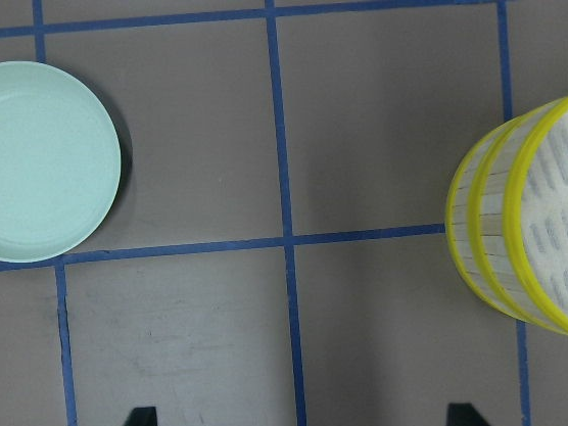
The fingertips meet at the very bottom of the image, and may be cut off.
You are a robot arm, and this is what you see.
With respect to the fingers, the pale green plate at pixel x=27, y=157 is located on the left.
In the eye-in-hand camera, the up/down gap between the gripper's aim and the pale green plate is 4in up.
